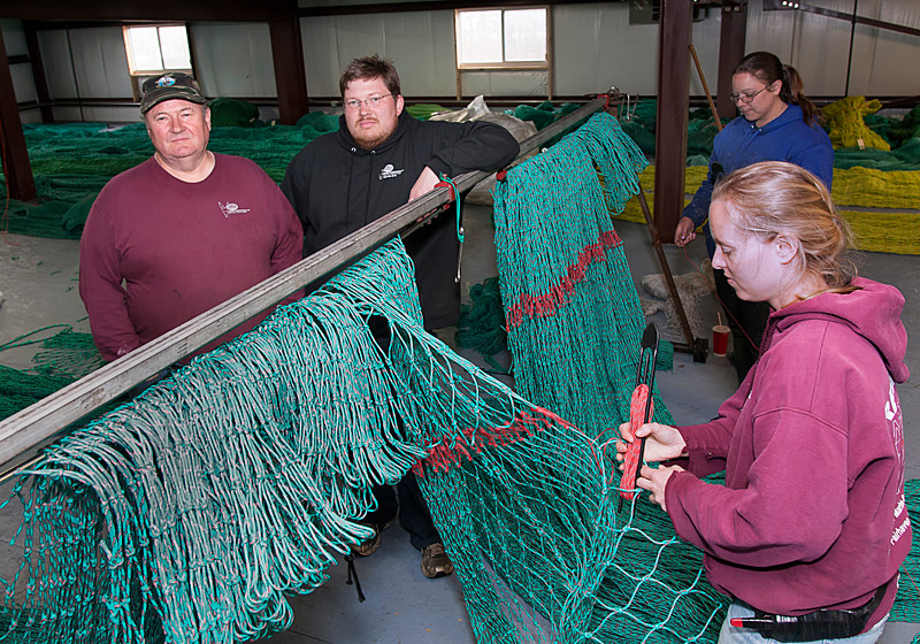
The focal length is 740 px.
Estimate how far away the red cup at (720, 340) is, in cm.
368.0
